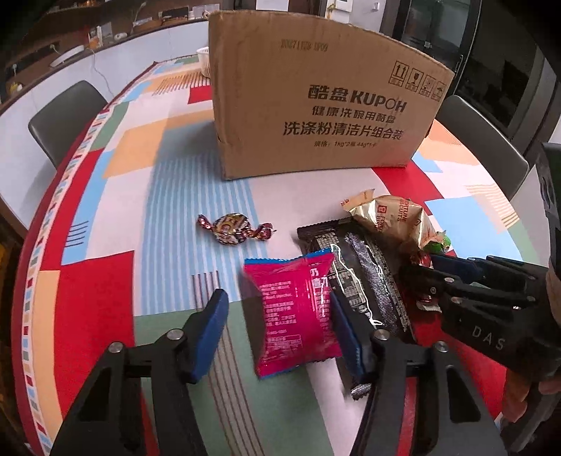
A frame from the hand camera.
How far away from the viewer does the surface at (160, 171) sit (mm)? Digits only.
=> 201
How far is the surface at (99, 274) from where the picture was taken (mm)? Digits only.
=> 133
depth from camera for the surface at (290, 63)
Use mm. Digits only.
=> 109
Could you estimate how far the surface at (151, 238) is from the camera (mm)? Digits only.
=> 157
